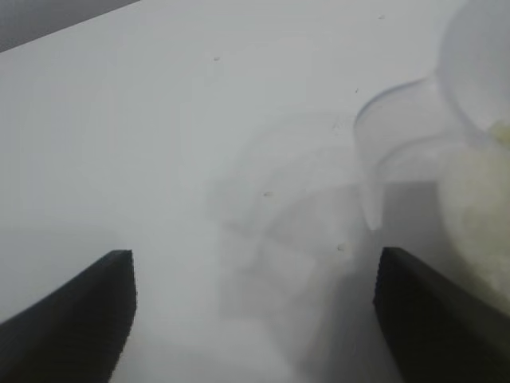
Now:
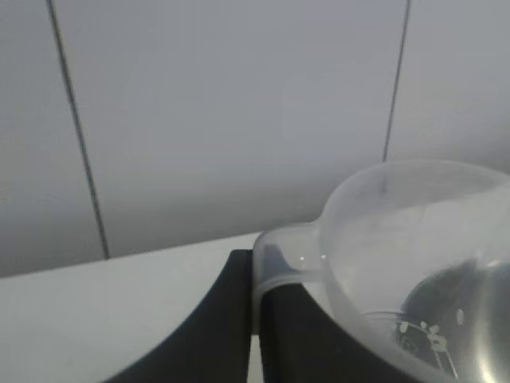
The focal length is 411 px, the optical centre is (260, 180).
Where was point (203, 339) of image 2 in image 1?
on the gripper
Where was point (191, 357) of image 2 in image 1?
on the gripper
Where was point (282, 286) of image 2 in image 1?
on the gripper
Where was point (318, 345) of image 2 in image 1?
on the gripper
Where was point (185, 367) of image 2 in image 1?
on the gripper
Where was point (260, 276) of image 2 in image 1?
on the gripper
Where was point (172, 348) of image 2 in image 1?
on the gripper
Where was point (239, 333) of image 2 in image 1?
on the gripper
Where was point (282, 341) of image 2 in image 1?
on the gripper
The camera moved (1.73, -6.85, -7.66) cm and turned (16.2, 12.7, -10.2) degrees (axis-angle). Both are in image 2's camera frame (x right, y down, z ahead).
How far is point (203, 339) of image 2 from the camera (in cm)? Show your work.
In image 1: it moves with the camera, so can't triangulate
Depth by eye ~ 7.4 cm
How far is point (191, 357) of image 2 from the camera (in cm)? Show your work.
In image 1: it moves with the camera, so can't triangulate
Depth by eye ~ 6.8 cm
